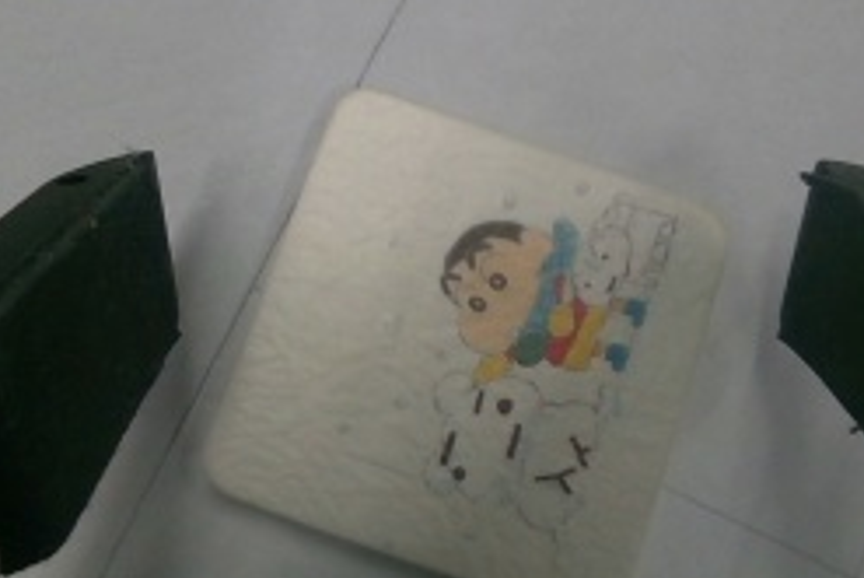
Prompt: After mirroring the image horizontally, which of the two has the smaller x coordinate, the tile at [711, 15] or the small square card at [449, 418]? Return JSON.
Response: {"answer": "the tile"}

Prompt: To crop this photo so the small square card at [449, 418] stays in but the tile at [711, 15] is cut off, which side should I trim from, left or right? Return JSON.
Response: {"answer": "right"}

